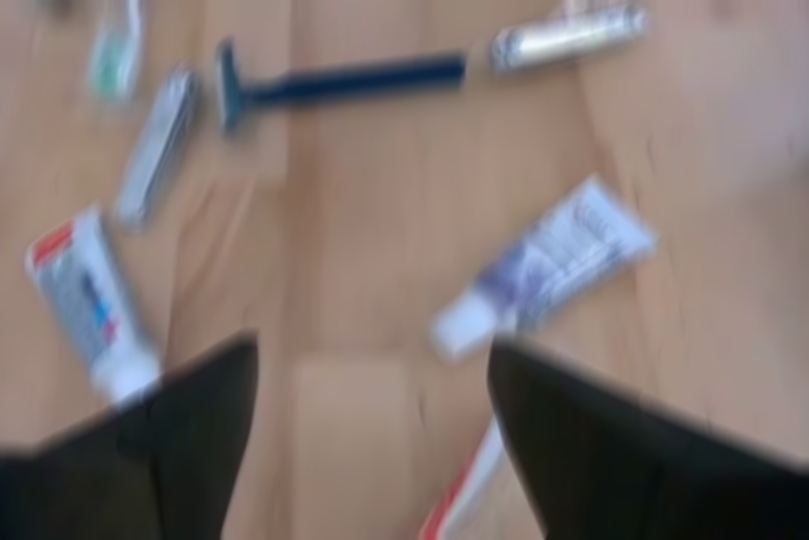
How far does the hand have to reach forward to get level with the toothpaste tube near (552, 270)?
about 0.069 m
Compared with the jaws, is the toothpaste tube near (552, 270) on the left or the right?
right
